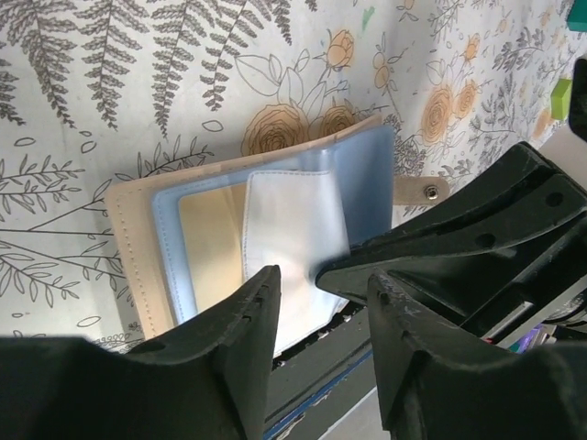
Question: How far does the surface at (547, 298) lie from the point of view of this shot?
(1) 17.3 cm
(2) 26.1 cm
Answer: 1

Question: How far does the surface at (403, 268) lie from the point of view of this shot?
(1) 18.4 cm
(2) 9.8 cm
Answer: 1

Question: How far does the surface at (227, 342) lie from the point of view of this shot?
(1) 12.2 cm
(2) 7.7 cm
Answer: 2

Question: How far does the surface at (2, 134) lie from the point of view of this shot?
(1) 35.2 cm
(2) 20.4 cm
(3) 11.8 cm
Answer: 3

Question: How far does the surface at (246, 148) lie from the point of view of this shot?
(1) 10.3 cm
(2) 17.6 cm
Answer: 2

Question: How far does the surface at (528, 374) lie from the point of view of this shot?
(1) 2.1 cm
(2) 0.8 cm
(3) 1.3 cm
(4) 3.4 cm
Answer: 4

